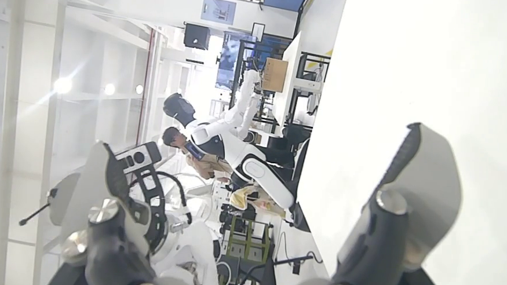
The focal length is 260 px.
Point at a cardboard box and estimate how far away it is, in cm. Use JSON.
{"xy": [274, 73], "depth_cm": 189.8}
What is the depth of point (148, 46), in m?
5.010
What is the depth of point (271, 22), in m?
4.967
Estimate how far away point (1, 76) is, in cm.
280.7
